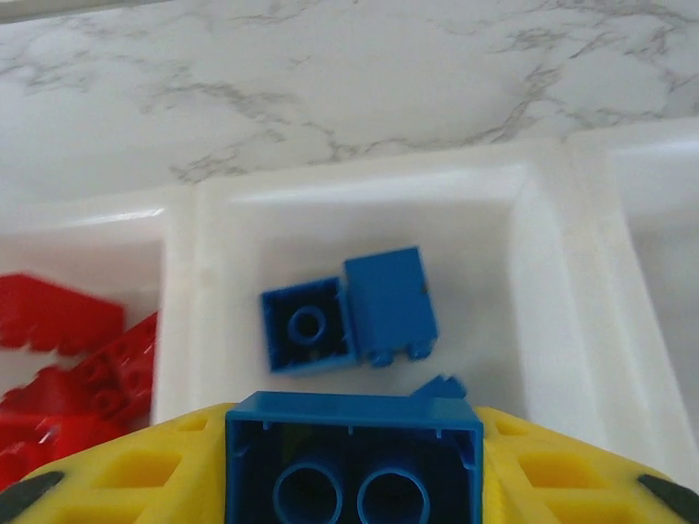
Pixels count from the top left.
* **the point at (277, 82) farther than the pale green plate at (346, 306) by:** no pale green plate in this image
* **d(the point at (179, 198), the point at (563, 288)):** 12.6 centimetres
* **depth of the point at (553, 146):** 13.4 centimetres
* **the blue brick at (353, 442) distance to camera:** 8.8 centimetres
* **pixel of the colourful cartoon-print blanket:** no colourful cartoon-print blanket in this image
